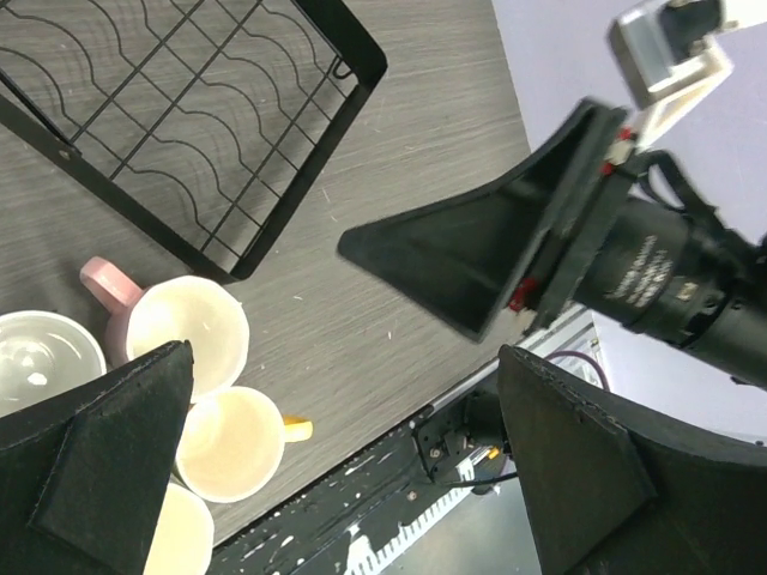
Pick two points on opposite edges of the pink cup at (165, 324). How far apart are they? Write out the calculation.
Actual size ≈ 11.7 cm
Edge pixels: (85, 286), (244, 362)
Size in the image = √((244 - 85)² + (362 - 286)²) = 176 px
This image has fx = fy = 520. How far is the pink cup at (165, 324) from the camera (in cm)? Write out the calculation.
Distance = focal length · actual size / size in the image = 520 · 11.7 / 176 = 34.6 cm
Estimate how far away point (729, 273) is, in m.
0.213
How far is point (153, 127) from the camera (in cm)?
42.4
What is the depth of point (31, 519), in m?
0.074
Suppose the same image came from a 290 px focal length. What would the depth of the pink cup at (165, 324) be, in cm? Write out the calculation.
Distance = focal length · actual size / size in the image = 290 · 11.7 / 176 = 19.3 cm
